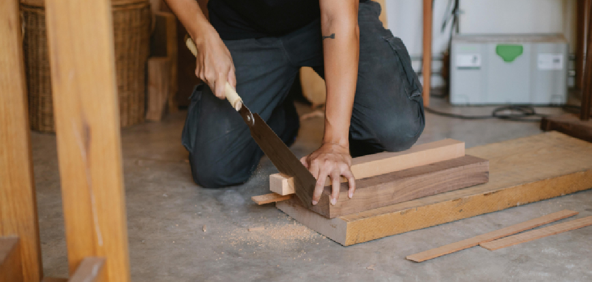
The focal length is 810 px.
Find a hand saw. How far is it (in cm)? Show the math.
Position in the image: (270, 142)
Endpoints: (186, 35), (311, 203)
Span in the image = sqrt((311 - 186)**2 + (203 - 35)**2) = 209 px
True span ~ 42.8 cm
Depth = focal length * true span / span in the image = 810 * 42.8 / 209 = 165.9 cm
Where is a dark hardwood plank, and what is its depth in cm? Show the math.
Position in the image: (405, 186)
Endpoints: (310, 209), (488, 166)
Span in the image = sqrt((488 - 310)**2 + (209 - 166)**2) = 183 px
True span ~ 38.1 cm
Depth = focal length * true span / span in the image = 810 * 38.1 / 183 = 168.6 cm
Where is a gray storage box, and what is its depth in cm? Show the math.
Position in the image: (509, 69)
Endpoints: (450, 72), (566, 67)
Span in the image = sqrt((566 - 450)**2 + (72 - 67)**2) = 116 px
True span ~ 40.9 cm
Depth = focal length * true span / span in the image = 810 * 40.9 / 116 = 285.6 cm
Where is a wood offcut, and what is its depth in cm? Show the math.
Position in the image: (385, 162)
Endpoints: (269, 187), (463, 146)
Span in the image = sqrt((463 - 269)**2 + (187 - 146)**2) = 198 px
True span ~ 42.6 cm
Depth = focal length * true span / span in the image = 810 * 42.6 / 198 = 174.3 cm
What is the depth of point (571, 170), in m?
1.852
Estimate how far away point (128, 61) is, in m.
2.588
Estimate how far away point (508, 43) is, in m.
2.825
